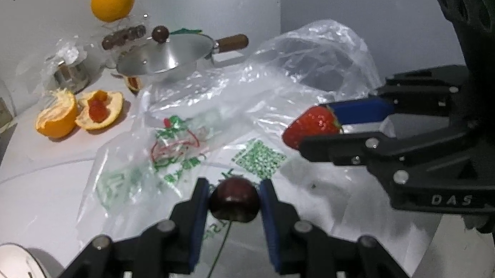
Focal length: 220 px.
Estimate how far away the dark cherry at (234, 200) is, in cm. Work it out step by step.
True size ≈ 2.5 cm
Opposite edges: (231, 222), (239, 176)
Apparent size = √((239 − 231)² + (222 − 176)²) = 47 px
Depth = focal length × true size / apparent size = 220 × 2.5 / 47 = 11.7 cm
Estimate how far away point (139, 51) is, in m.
0.333
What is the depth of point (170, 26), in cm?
55.8
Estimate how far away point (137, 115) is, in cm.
20.5
